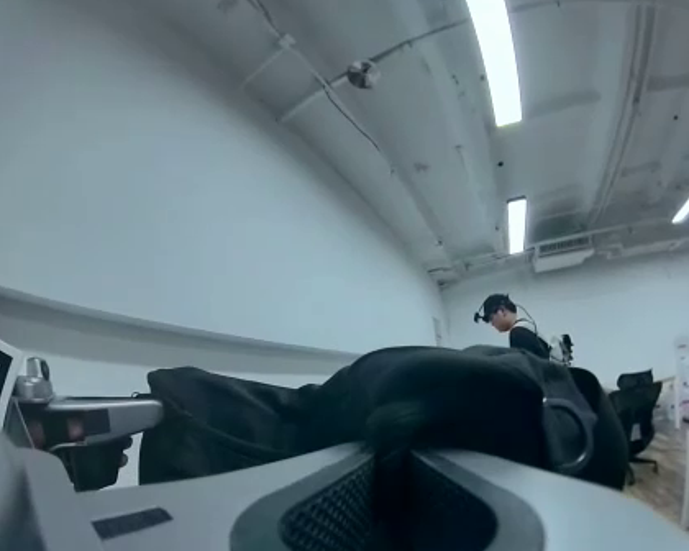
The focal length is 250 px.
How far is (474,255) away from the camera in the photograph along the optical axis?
3.836 metres

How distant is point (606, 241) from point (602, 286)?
76.0 cm

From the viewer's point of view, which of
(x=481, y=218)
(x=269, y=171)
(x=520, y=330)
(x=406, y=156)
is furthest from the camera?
(x=481, y=218)

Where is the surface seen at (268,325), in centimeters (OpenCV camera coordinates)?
(-39.4, 24.5, 124.8)

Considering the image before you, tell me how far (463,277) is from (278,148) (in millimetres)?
3877

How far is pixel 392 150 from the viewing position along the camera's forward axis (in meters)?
2.327

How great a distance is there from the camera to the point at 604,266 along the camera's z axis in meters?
2.847

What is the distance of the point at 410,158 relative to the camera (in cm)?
239.1

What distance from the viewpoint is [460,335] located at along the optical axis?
157.57 inches

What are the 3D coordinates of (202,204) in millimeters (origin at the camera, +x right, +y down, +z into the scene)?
(-671, -350, 1141)

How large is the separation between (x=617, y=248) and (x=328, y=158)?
4370 millimetres

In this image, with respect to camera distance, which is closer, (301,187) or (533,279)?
(301,187)

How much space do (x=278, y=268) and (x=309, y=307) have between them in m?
0.307

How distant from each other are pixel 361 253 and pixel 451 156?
138.0 centimetres

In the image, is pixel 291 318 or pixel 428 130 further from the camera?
pixel 428 130

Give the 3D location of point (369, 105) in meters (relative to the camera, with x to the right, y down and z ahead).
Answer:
(0.162, -1.429, 1.940)

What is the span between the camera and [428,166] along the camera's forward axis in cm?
246.3

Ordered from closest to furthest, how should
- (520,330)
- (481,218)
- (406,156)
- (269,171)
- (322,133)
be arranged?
(520,330) < (269,171) < (322,133) < (406,156) < (481,218)

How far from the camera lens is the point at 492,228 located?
3149mm

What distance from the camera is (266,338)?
121.1 centimetres

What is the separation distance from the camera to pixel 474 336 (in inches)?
150.67

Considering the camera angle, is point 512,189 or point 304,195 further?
point 512,189

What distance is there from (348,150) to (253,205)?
1.170 metres
